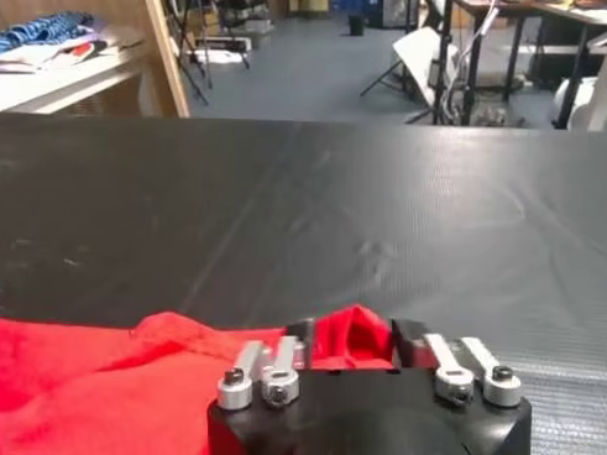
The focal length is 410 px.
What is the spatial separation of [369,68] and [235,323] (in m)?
3.994

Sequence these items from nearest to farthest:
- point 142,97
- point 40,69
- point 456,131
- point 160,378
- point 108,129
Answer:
point 160,378, point 456,131, point 108,129, point 40,69, point 142,97

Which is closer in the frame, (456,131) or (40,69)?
(456,131)

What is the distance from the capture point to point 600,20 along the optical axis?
3.418 ft

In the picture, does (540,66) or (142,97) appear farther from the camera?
(540,66)

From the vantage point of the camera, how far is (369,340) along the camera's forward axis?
23.7cm

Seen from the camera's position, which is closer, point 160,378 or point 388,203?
point 160,378

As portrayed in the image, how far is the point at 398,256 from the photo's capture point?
0.293 meters

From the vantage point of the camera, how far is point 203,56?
173.28 inches

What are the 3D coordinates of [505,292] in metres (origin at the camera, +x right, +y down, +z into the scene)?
(0.131, 0.042, 0.254)

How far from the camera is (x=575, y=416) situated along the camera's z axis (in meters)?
0.183

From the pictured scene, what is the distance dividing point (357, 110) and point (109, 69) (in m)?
2.172

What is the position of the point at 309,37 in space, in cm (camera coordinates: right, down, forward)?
(8.6, -239.7, 517.7)

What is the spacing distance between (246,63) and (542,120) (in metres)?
2.848

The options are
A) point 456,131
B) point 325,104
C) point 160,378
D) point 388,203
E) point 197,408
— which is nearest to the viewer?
point 197,408

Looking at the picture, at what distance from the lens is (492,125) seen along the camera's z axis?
2.413 meters

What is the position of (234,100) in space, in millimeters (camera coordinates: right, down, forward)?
(-544, -1007, 3304)

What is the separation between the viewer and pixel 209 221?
1.150ft

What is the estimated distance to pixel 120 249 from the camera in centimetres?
32.8

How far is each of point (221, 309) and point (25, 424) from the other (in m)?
0.110

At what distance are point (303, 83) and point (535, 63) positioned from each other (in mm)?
1927

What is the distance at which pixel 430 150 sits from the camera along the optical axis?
17.04 inches

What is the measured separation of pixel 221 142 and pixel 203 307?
10.58 inches
